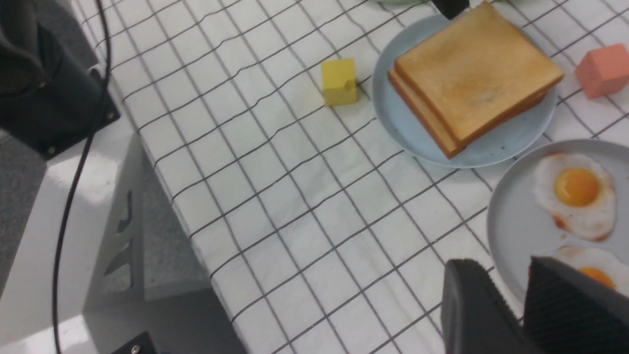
Distance (point (597, 62), point (503, 250)) (cm): 21
depth reading for point (532, 45) (cm): 44
point (193, 191) z distance from camera (cm): 48
estimated depth of point (161, 42) (cm): 56
